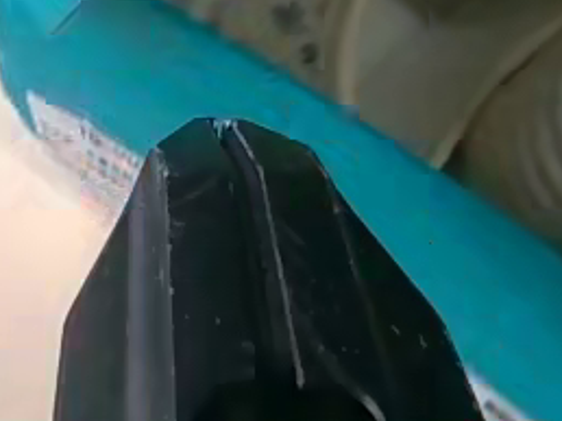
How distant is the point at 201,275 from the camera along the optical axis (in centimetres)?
6.7

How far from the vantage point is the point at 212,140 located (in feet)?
0.280

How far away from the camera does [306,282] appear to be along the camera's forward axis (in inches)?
2.68

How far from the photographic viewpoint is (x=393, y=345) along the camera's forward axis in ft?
0.219

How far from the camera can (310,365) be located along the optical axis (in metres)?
0.063

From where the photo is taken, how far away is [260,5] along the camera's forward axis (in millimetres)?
160

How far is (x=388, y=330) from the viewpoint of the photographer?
0.222ft

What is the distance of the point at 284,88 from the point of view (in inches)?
4.71

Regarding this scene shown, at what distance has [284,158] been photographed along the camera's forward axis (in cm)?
8.2
